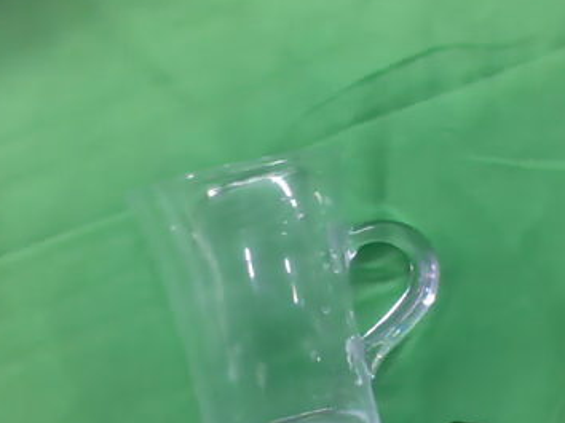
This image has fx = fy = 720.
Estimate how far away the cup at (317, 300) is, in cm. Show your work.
Real size: about 12.7 cm
Opposite edges: (185, 344), (436, 262)
Apparent size = sqrt((436 - 185)^2 + (344 - 262)^2) = 264 px
Distance from the camera = focal length * real size / apparent size = 720 * 12.7 / 264 = 34.6 cm
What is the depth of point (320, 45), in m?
0.343
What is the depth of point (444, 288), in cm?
33.8
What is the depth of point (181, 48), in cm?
34.7
